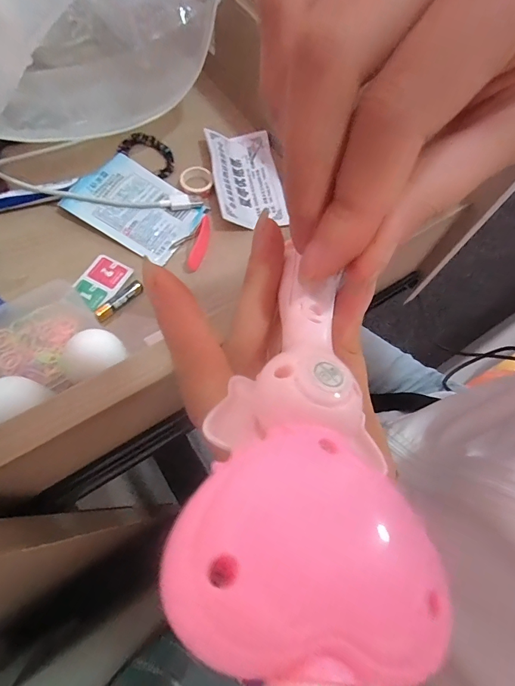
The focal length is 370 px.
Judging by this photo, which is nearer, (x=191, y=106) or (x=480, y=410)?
(x=480, y=410)

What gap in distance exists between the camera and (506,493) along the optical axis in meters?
0.176

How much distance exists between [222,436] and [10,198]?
333 mm

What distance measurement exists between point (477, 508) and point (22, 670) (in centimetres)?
63.1

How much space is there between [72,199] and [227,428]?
307 mm

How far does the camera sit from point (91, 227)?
1.030ft

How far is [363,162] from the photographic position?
83mm

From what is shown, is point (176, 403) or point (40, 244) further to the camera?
point (40, 244)

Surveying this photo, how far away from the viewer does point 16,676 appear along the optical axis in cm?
47.9

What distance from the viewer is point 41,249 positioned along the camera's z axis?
0.312 metres

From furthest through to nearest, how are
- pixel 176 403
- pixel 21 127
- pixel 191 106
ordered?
1. pixel 191 106
2. pixel 21 127
3. pixel 176 403

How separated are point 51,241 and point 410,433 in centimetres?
33.6

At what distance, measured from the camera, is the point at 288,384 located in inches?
3.35

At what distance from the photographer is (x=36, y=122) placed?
0.284m

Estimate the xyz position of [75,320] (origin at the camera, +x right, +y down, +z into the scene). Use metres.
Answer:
(-0.140, -0.018, 0.283)

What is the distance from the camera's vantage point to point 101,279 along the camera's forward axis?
301 millimetres

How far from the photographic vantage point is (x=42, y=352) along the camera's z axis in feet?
0.857

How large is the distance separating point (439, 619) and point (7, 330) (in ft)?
1.010

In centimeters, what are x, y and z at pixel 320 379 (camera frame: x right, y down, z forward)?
(1.5, 0.9, 8.5)

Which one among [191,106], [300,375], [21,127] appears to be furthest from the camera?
[191,106]

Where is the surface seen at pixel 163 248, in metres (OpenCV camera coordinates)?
(-0.082, -0.083, 0.319)

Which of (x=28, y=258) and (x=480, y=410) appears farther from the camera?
(x=28, y=258)

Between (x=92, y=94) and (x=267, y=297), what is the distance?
1.019 ft
